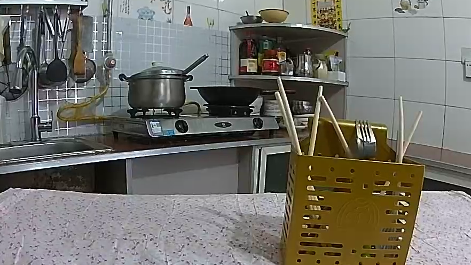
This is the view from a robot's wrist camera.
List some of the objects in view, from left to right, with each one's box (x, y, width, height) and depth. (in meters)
- black ladle: [45, 11, 23, 72], 1.276 m
- gas stove: [112, 114, 166, 25], 1.192 m
- stainless steel pot: [118, 54, 90, 56], 1.308 m
- black frying pan: [191, 85, 70, 21], 1.529 m
- yellow bowl: [258, 9, 30, 15], 1.776 m
- stainless steel pot: [290, 100, 24, 15], 2.045 m
- stainless steel pot: [294, 51, 21, 26], 1.836 m
- silver fork: [356, 121, 21, 38], 0.362 m

